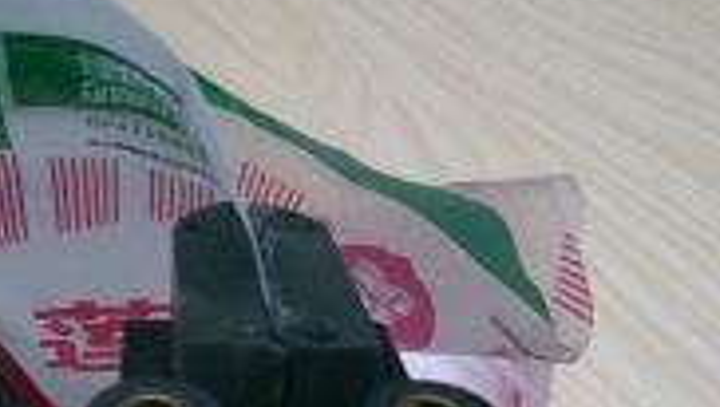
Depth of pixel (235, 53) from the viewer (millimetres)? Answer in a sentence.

From the lens, pixel (235, 53) is about 384 mm away.

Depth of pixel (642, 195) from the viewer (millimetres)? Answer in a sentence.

From the lens, pixel (642, 195) is about 333 mm away.

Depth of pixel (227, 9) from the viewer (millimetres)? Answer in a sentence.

From the lens, pixel (227, 9) is about 408 mm away.

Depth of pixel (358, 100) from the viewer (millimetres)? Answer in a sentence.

From the lens, pixel (358, 100) is about 364 mm away.

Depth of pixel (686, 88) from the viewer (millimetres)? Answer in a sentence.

From the lens, pixel (686, 88) is about 380 mm away.

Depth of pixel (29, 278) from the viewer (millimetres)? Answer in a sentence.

From the lens, pixel (29, 278) is about 127 mm away.

